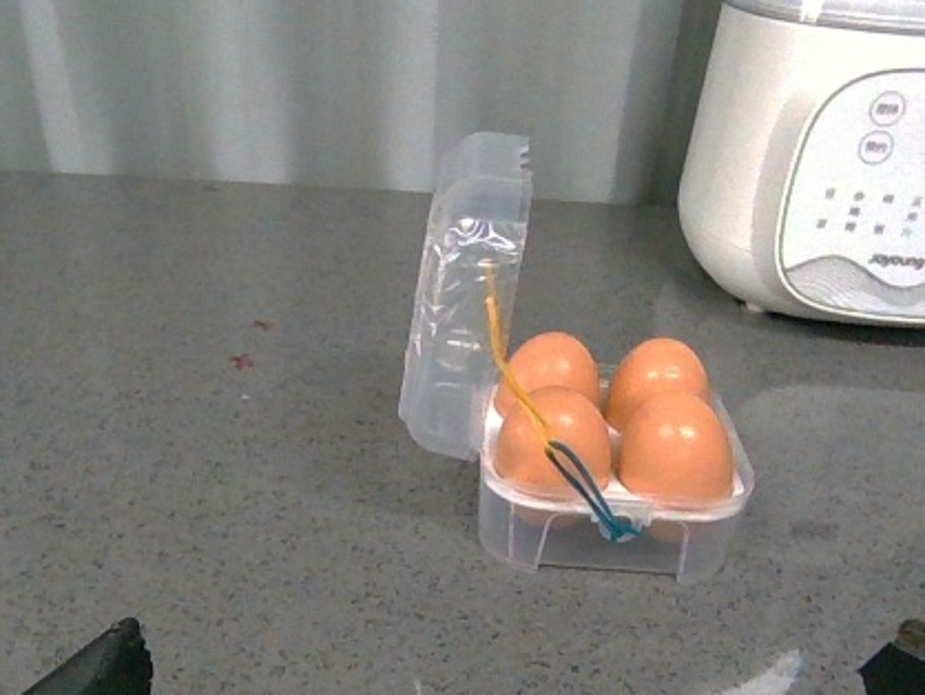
> Measure the gap from the fingertips to the box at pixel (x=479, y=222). Measure in mm.
~193 millimetres.
> In this image, how far are the gripper's fingertips from the egg at pixel (x=660, y=366)? Measure in mm.
~266 millimetres.
